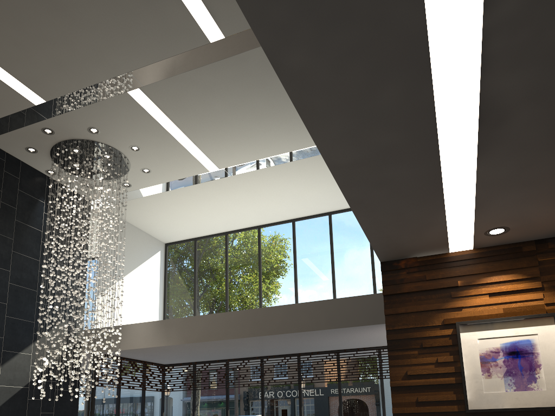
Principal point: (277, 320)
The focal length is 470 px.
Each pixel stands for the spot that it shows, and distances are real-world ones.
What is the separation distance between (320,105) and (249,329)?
19.8ft

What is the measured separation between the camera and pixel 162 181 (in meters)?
8.98

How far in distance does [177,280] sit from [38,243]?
12.6 ft

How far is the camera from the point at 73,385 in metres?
8.72

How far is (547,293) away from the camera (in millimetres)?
3846

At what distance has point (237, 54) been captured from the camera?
5.94 meters

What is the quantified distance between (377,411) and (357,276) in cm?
286

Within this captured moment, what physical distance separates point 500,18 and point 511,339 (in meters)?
2.70

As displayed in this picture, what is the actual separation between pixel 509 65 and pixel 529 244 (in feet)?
7.67

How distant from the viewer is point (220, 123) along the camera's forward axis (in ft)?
23.9

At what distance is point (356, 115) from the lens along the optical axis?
2.27 meters

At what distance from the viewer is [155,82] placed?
638 centimetres

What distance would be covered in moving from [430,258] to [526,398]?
1.42 m

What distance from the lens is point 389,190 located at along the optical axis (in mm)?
3036

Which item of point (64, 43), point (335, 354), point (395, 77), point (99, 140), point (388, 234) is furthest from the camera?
point (335, 354)

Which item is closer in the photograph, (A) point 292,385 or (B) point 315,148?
(B) point 315,148

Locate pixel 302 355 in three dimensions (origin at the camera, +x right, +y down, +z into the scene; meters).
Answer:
(0.53, 0.75, 10.02)

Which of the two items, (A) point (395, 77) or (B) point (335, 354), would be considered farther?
(B) point (335, 354)

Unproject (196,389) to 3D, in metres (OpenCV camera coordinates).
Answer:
(-1.88, 1.61, 10.82)

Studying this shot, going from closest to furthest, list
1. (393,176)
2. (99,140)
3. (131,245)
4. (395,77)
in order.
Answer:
(395,77)
(393,176)
(99,140)
(131,245)

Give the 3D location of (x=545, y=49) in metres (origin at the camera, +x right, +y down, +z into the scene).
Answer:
(1.09, -1.10, 1.90)

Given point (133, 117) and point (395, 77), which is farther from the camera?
point (133, 117)

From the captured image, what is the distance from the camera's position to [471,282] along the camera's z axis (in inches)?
160
